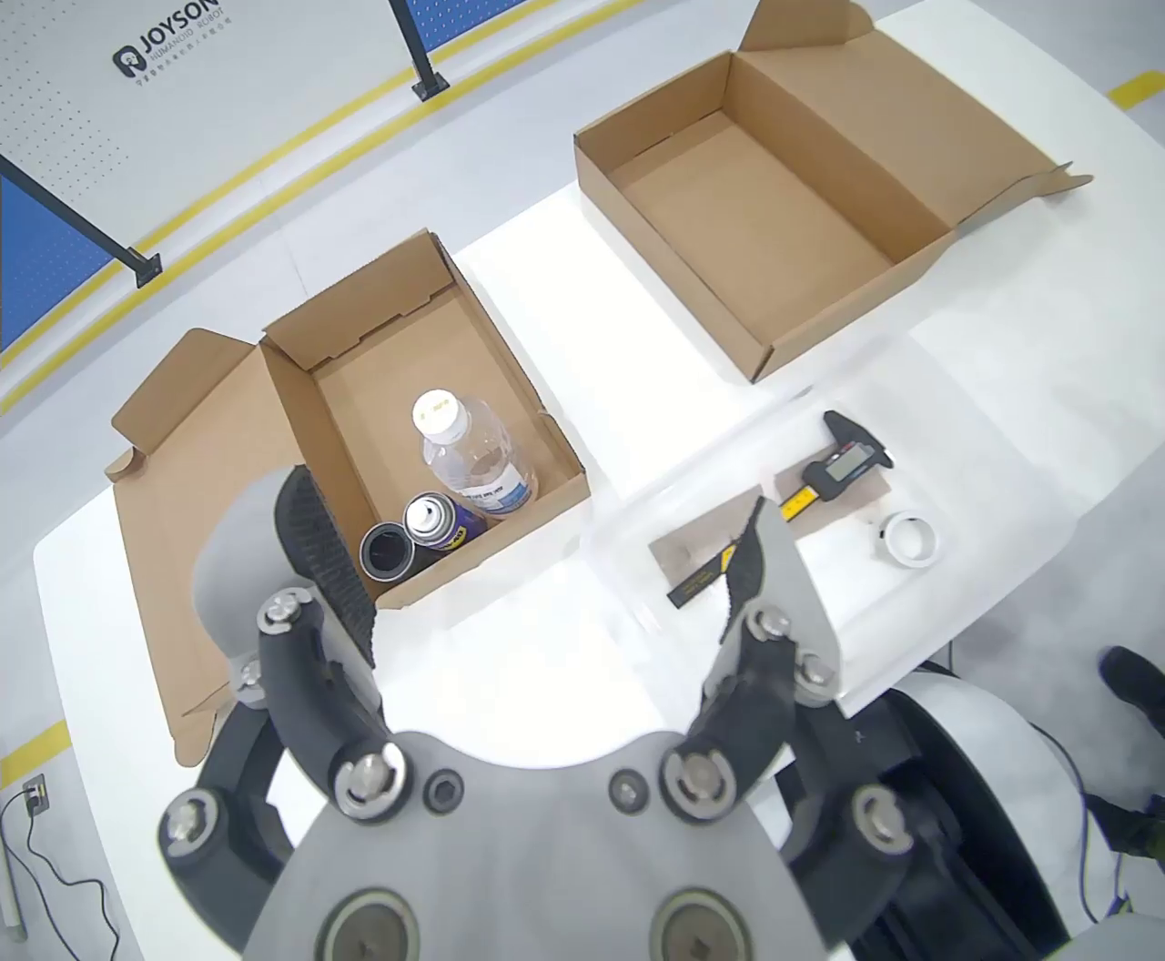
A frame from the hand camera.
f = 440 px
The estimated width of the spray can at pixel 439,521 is 41 mm.
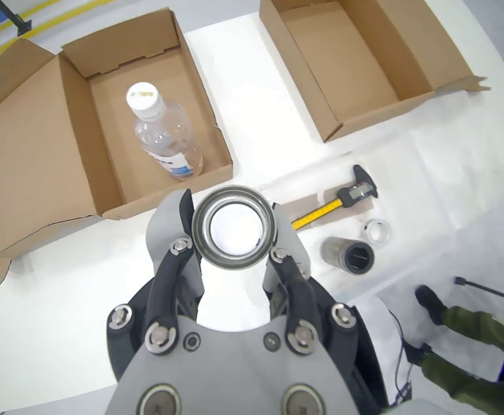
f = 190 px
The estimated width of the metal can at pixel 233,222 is 46 mm.
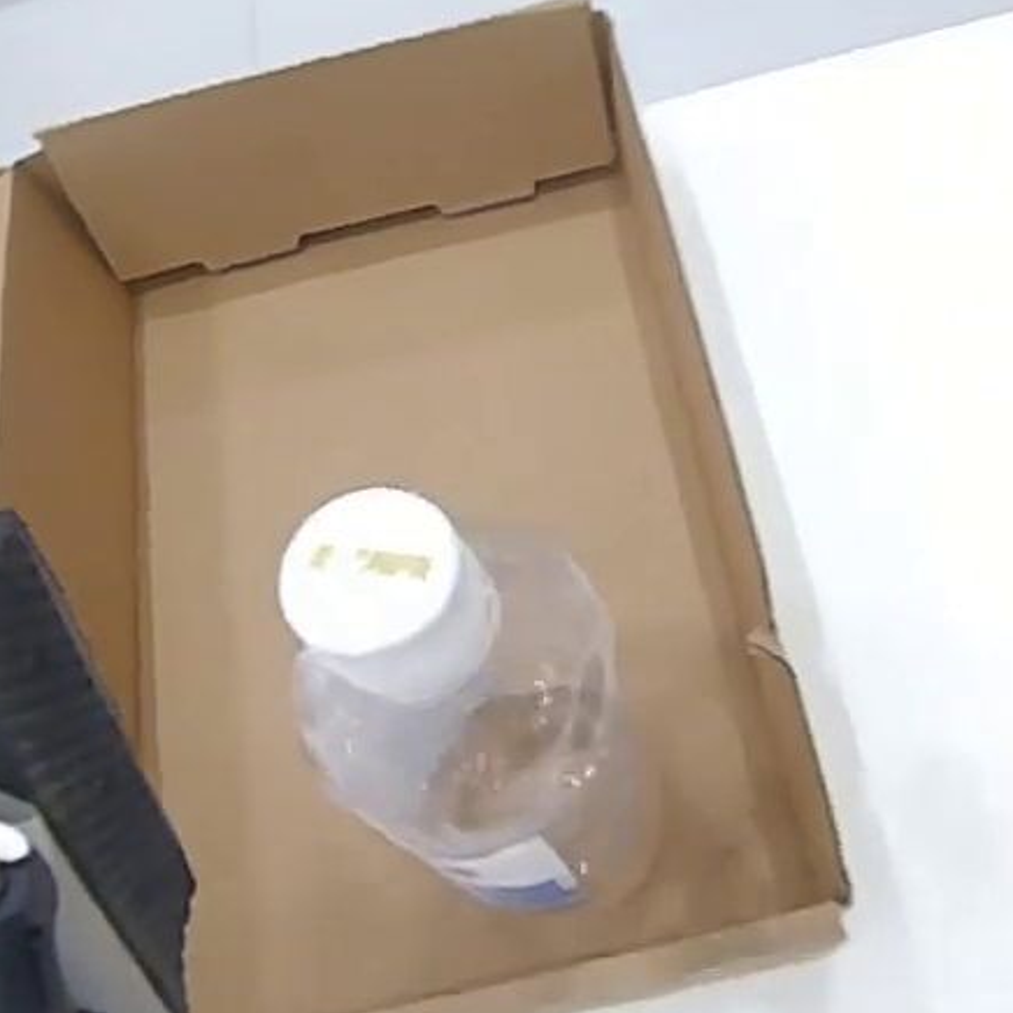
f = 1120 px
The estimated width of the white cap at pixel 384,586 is 28 mm.
